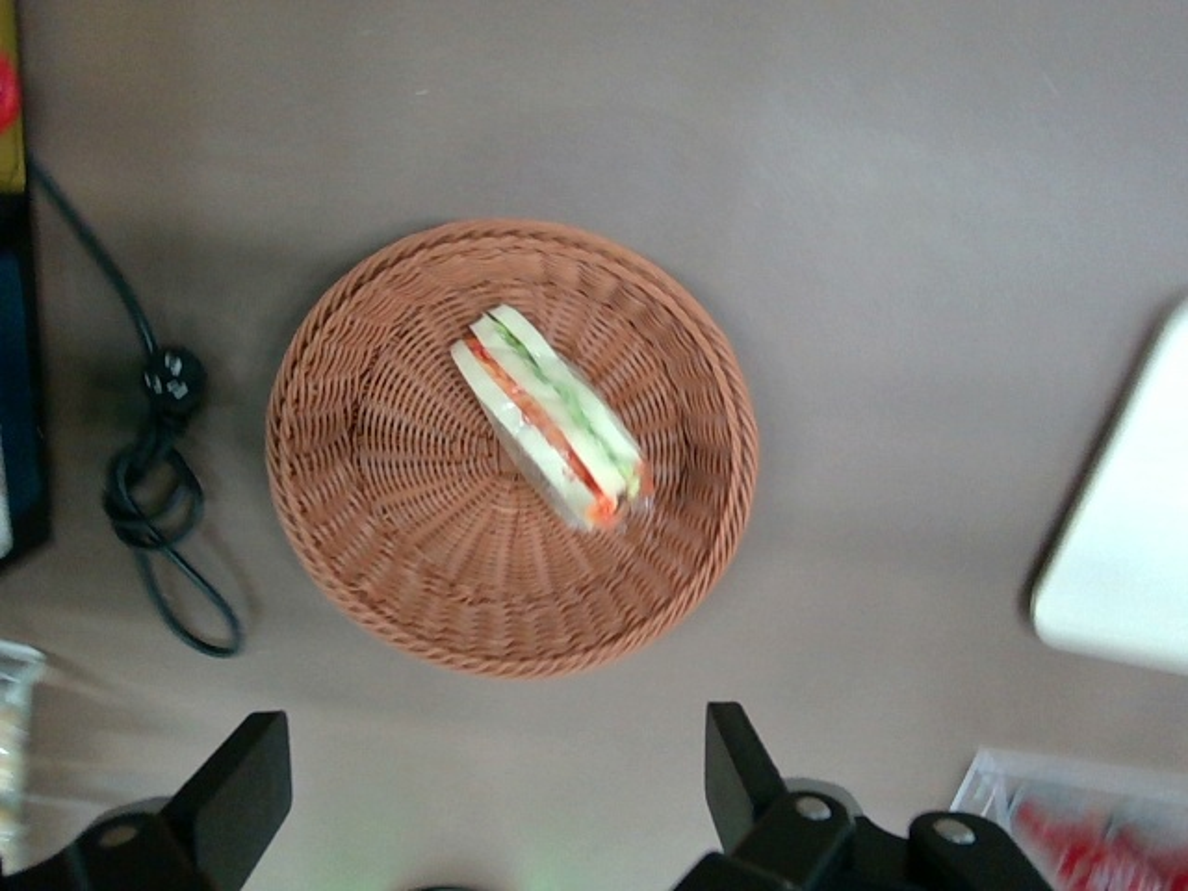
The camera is 46.4 cm above the table.
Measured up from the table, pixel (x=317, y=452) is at 3.5 cm.
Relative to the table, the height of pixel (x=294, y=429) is 5.0 cm.
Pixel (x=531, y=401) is 7.7 cm above the table.
